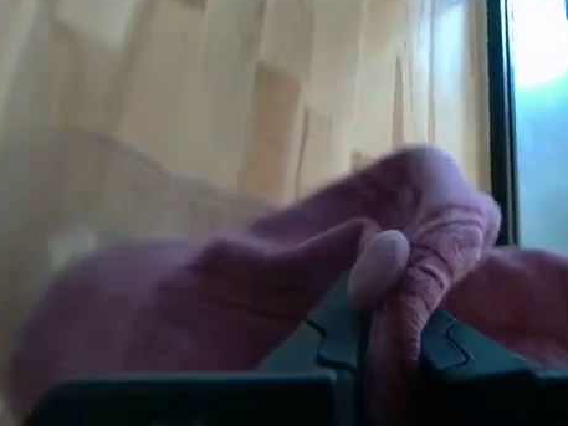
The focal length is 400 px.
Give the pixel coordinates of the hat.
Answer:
[301, 278]

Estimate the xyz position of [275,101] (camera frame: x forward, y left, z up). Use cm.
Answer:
(31.4, 0.6, 8.6)

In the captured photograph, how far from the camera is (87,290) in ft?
0.73

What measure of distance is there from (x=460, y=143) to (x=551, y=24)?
8.840 ft

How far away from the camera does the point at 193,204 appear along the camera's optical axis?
0.27 m

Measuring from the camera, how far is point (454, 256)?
0.09m

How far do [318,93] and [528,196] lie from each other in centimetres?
197.4

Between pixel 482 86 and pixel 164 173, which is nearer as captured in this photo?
pixel 164 173

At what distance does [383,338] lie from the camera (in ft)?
0.23

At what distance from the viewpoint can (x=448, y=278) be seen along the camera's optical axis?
0.08 m

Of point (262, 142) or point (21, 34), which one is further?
point (262, 142)

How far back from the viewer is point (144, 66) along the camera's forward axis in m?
0.28

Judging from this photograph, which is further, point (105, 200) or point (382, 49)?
point (382, 49)

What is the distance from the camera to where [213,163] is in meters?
0.28

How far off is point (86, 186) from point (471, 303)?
0.710ft

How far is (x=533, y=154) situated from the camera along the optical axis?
1.98 metres

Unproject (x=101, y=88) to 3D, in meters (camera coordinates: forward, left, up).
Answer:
(0.261, 0.110, 0.076)
